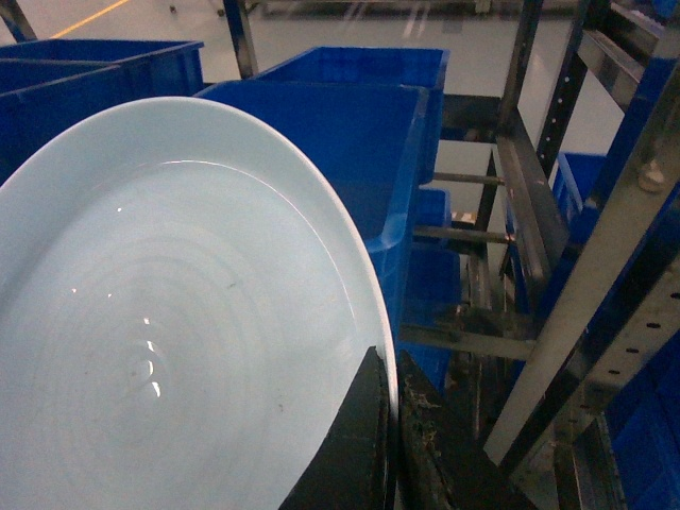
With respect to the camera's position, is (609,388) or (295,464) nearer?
(295,464)

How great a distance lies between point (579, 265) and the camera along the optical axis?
1.163 feet

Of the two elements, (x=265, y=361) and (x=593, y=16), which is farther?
(x=593, y=16)

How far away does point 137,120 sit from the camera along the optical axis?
0.129m

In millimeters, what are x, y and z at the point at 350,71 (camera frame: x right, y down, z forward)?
(7, -486, 1069)

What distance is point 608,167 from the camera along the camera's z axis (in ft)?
1.047

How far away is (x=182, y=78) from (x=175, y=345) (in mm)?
1127

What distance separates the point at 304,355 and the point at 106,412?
0.229 feet

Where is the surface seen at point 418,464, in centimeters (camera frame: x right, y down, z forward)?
(1.2, 3.4, 7.2)

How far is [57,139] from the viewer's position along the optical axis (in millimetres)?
133

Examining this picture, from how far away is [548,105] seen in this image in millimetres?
990

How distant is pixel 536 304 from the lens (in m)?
0.492

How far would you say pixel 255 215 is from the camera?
12.5cm

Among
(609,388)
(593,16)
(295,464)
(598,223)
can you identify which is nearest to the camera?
(295,464)

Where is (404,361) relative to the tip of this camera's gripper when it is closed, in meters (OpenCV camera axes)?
(0.003, -0.003, -0.013)

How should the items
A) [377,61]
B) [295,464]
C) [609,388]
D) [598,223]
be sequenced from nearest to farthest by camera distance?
[295,464], [598,223], [609,388], [377,61]

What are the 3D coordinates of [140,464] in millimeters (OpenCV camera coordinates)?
(-60, 58, 123)

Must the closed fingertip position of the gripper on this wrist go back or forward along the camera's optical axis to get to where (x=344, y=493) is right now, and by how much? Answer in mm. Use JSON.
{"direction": "back", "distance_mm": 41}

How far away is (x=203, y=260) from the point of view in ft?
0.435

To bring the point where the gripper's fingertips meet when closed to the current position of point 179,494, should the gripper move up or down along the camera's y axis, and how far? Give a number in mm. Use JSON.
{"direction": "down", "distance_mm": 40}

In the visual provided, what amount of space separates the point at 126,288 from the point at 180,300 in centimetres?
2.2

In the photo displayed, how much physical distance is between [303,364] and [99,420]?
0.234 ft

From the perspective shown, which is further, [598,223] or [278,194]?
[598,223]

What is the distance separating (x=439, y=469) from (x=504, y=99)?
1088 millimetres

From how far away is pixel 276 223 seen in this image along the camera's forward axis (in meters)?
0.122

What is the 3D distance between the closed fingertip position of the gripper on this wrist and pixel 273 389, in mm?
34

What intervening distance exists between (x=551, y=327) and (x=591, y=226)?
4.98 inches
